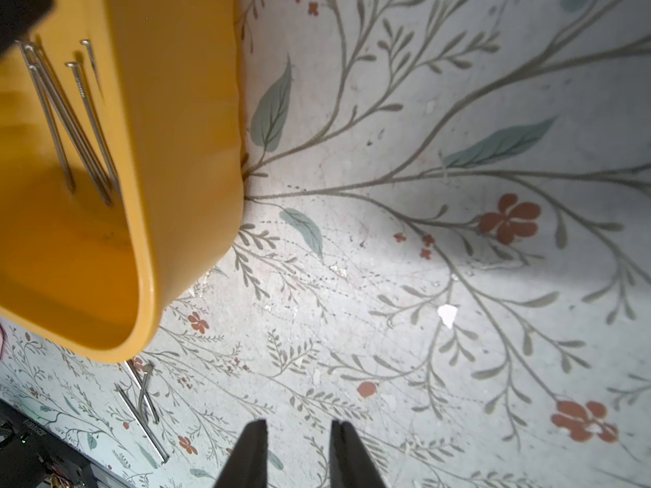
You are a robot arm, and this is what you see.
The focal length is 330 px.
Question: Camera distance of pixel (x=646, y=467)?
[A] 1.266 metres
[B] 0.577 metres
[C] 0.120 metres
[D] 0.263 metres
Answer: C

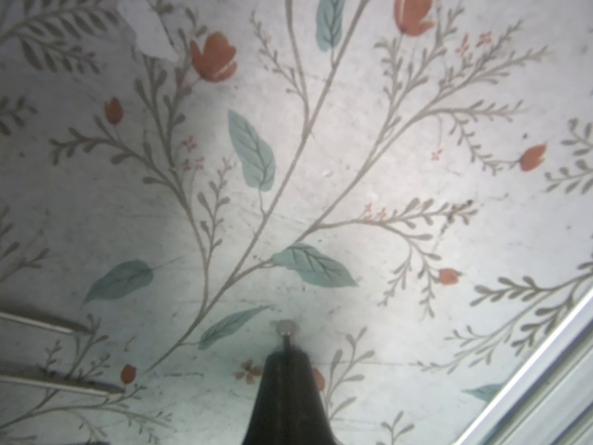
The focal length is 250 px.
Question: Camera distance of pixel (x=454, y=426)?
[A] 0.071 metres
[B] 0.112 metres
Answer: B

